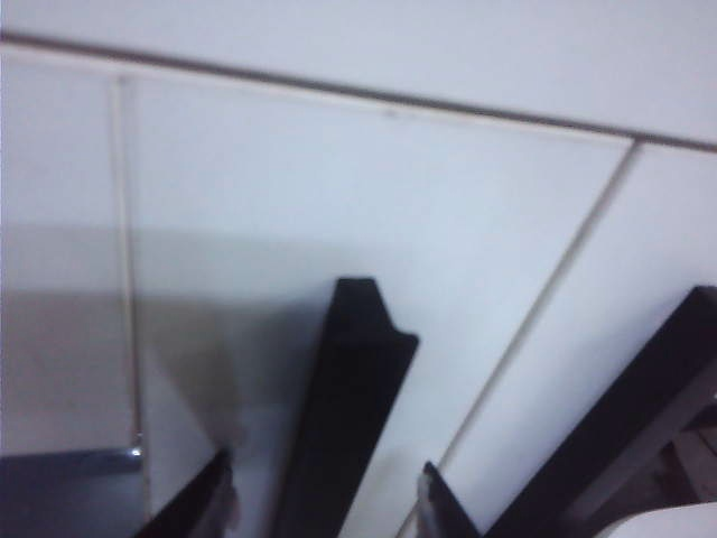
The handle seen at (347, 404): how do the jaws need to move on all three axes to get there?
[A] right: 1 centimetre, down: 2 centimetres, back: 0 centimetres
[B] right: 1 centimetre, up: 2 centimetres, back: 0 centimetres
B
